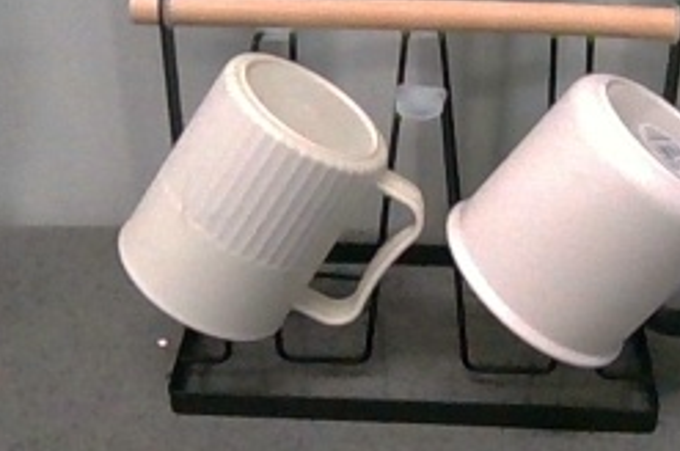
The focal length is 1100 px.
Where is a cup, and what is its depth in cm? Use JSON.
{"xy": [276, 166], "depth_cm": 41.8}
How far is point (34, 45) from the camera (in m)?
0.60
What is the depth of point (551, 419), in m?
0.50
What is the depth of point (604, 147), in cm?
40.8
